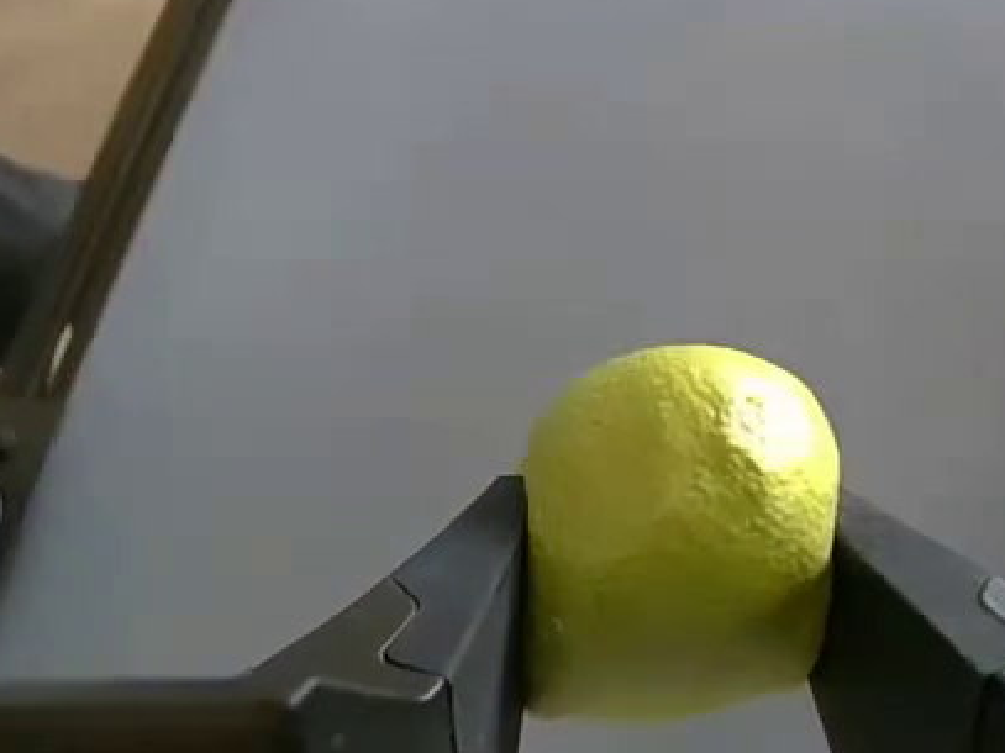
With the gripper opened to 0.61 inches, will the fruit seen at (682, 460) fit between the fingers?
No

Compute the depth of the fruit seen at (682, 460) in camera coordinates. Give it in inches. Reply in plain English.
I'd say 3.2 inches.

